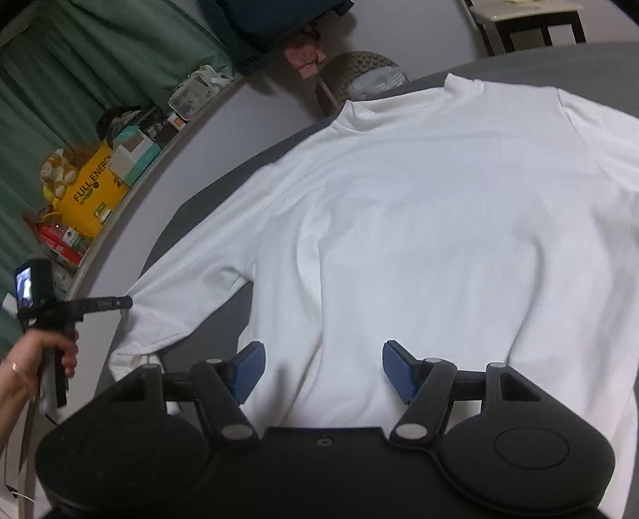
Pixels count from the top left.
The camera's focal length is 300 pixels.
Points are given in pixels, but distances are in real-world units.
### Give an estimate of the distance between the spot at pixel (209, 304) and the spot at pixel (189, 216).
41 centimeters

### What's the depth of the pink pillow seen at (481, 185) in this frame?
not in the image

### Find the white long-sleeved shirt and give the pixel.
(419, 223)

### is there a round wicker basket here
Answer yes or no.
yes

